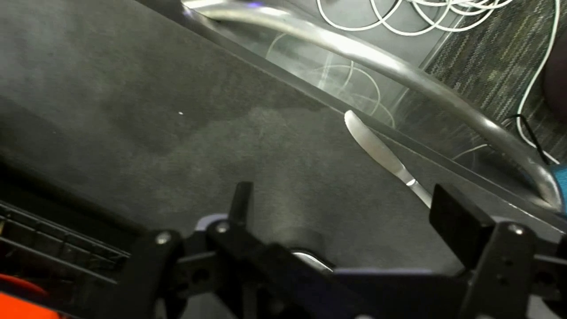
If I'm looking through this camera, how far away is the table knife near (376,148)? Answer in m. 0.313 m
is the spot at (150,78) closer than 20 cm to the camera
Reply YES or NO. NO
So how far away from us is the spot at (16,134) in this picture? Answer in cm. 31.1 cm
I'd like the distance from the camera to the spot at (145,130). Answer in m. 0.309 m
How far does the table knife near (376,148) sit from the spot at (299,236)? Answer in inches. 5.3 in
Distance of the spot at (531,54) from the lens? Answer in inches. 45.3 in
